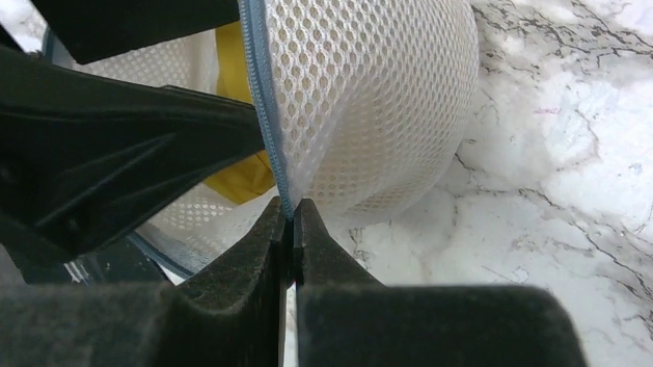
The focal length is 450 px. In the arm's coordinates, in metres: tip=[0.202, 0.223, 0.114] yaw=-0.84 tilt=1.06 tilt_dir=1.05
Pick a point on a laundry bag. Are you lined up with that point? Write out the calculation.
Laundry bag: pixel (347, 50)
Going straight down, the gripper lands at: (393, 200)
Gap right in the picture: about 0.027 m (measured in the arm's xy plane; from this camera angle, the point appears left of the landing spot)
Gap up in the picture: about 0.044 m
Picture right, in the arm's axes = (cos(yaw), sin(yaw)) = (cos(-0.84), sin(-0.84)) = (0.667, -0.745)
Picture up, in the arm's axes = (-sin(yaw), cos(yaw)) = (0.745, 0.667)
Move = gap right * picture right + gap up * picture up = 0.027 * (0.667, -0.745) + 0.044 * (0.745, 0.667) = (0.051, 0.009) m
Target = tip + move = (0.202, 0.223) + (0.051, 0.009) = (0.253, 0.232) m
Distance to move = sqrt(0.051^2 + 0.009^2) = 0.052 m
Lined up (within 0.02 m)? 0.052 >= 0.02, so no
